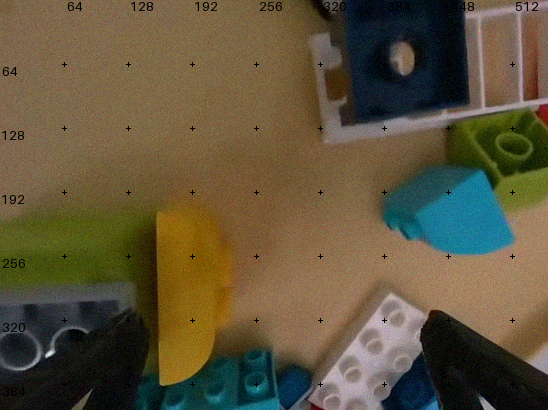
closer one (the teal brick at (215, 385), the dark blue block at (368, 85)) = the dark blue block
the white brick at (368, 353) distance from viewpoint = 0.151 m
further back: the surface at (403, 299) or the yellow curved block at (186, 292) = the surface at (403, 299)
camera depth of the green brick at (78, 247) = 0.119 m
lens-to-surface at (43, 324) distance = 0.110 m
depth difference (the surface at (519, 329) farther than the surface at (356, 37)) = 0.073 m
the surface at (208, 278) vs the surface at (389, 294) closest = the surface at (208, 278)
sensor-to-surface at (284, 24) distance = 0.135 m
